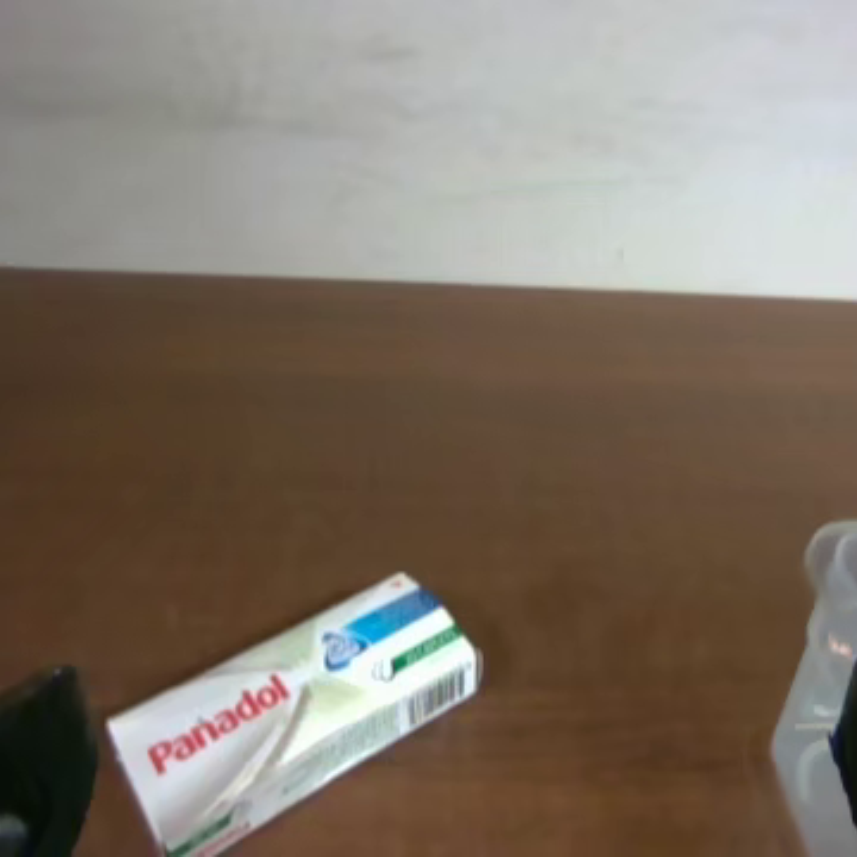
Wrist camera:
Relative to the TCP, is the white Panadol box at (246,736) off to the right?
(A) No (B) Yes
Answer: A
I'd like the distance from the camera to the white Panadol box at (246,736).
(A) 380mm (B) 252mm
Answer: B
